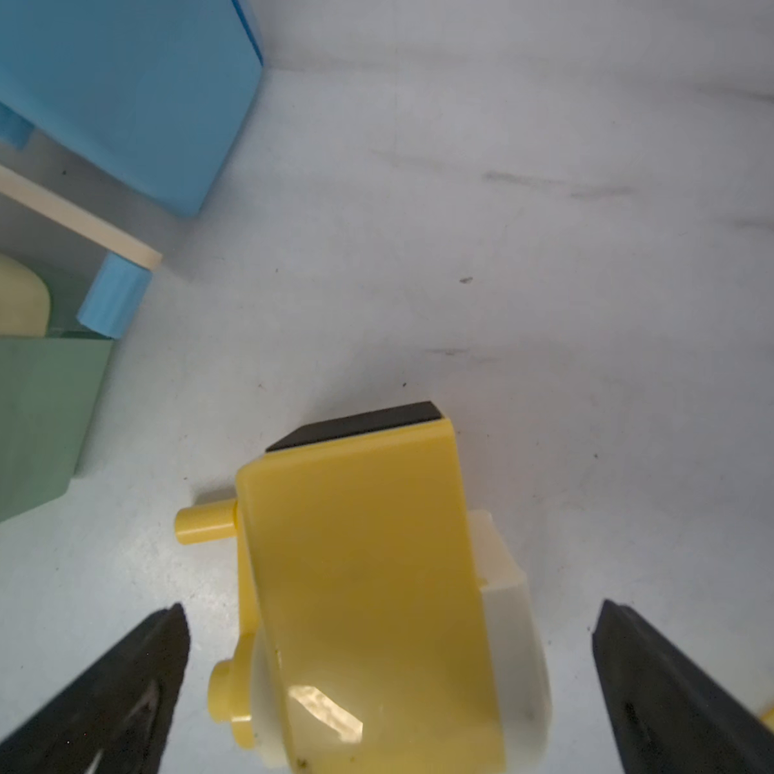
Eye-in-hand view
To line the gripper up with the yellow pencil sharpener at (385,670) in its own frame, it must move 0.7 centimeters down.
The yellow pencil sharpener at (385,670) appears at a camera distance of 9.5 centimeters.
